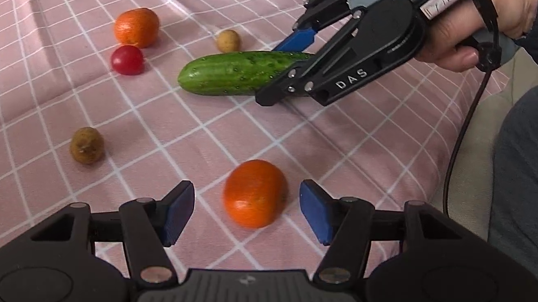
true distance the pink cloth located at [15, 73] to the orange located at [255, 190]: 27.2cm.
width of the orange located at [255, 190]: 3.8cm.
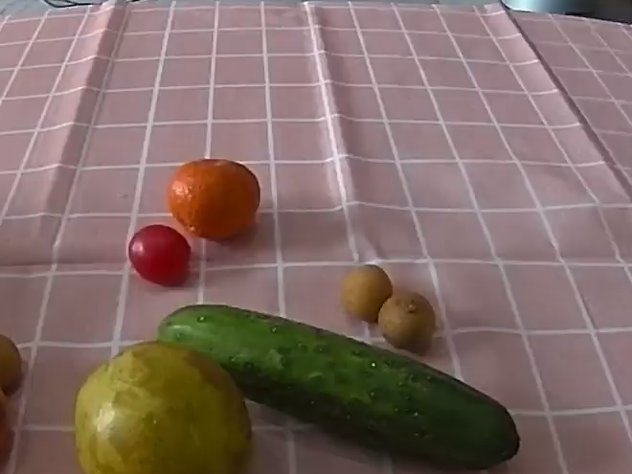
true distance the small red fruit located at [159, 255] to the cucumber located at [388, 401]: 13.9cm.
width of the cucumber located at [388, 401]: 3.6cm.
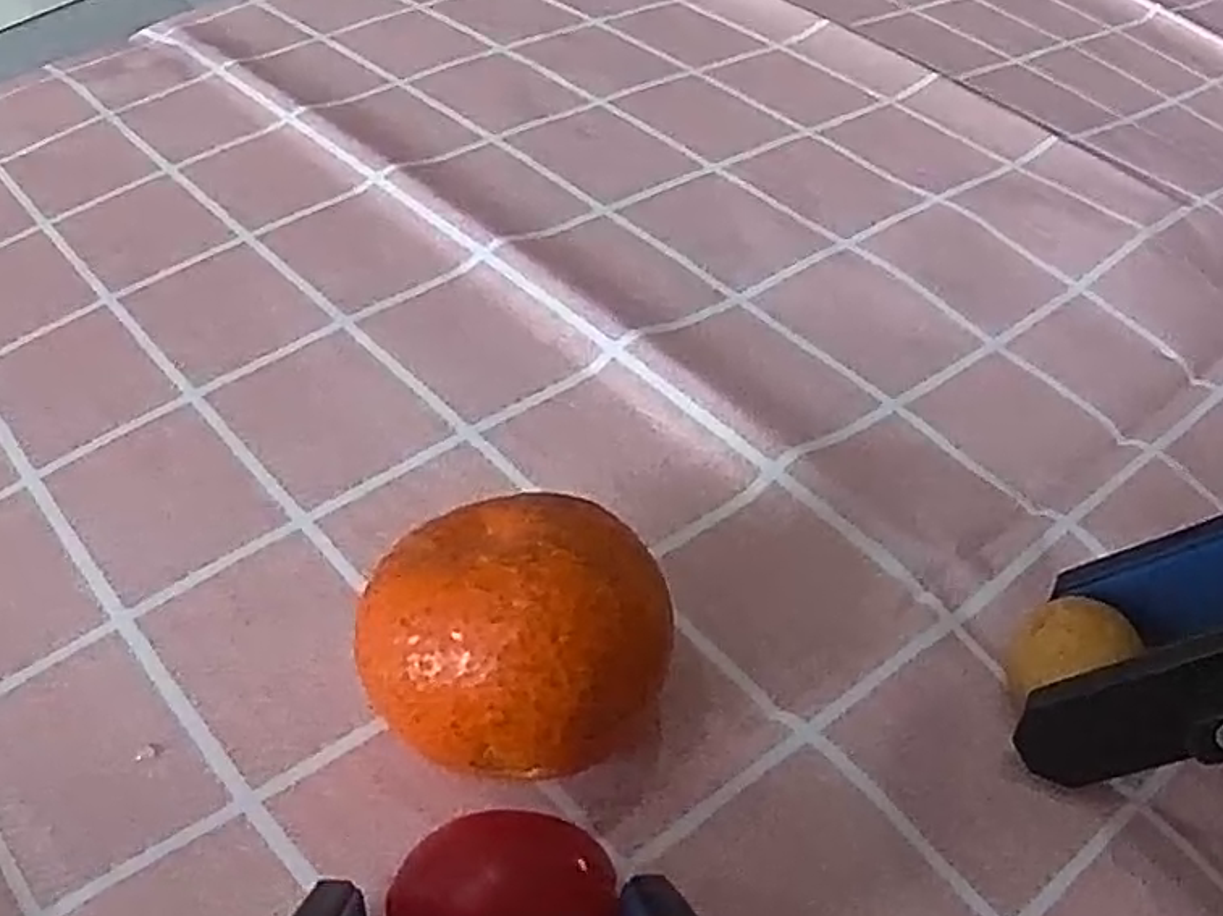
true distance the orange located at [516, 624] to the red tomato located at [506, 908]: 3.8cm.
